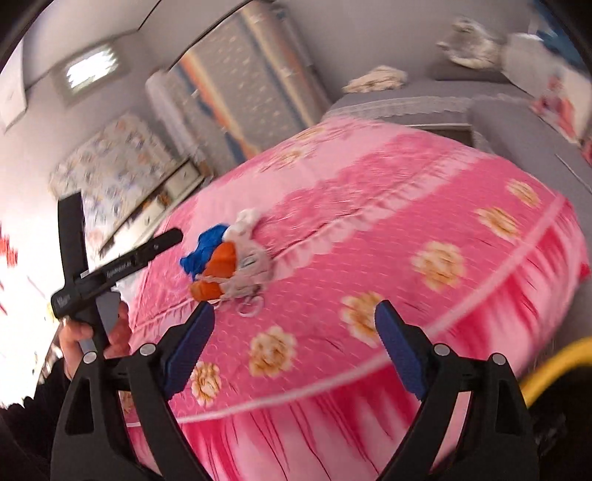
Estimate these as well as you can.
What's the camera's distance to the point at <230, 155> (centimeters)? 248.5 centimetres
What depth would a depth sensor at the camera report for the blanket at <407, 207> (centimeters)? 24.6 centimetres
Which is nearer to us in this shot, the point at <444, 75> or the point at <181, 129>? the point at <444, 75>
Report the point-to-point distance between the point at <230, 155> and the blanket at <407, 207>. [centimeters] 260.2 centimetres
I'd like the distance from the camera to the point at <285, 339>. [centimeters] 19.3 centimetres
